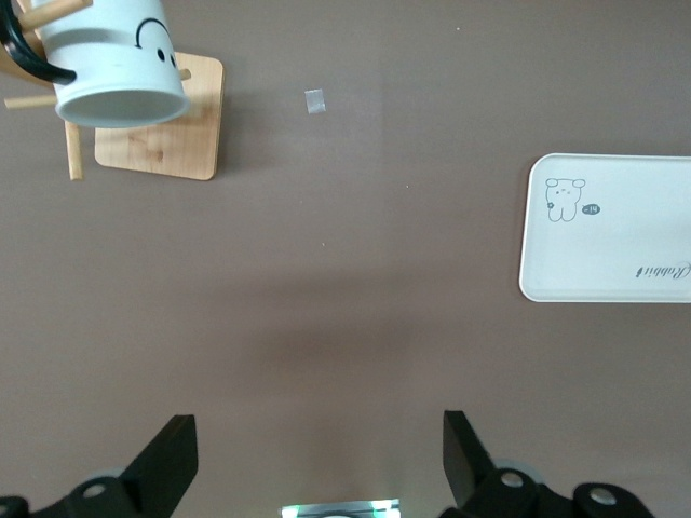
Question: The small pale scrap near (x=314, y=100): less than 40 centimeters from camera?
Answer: No.

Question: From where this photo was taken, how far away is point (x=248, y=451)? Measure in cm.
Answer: 66.9 centimeters, roughly.

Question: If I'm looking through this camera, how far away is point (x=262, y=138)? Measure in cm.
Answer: Close to 57.7 centimeters.

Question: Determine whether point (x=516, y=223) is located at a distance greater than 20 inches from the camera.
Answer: Yes.

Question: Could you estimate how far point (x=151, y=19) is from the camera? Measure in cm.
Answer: I'd say 29.6 centimeters.

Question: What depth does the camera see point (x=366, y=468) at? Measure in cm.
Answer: About 68.4 centimeters.

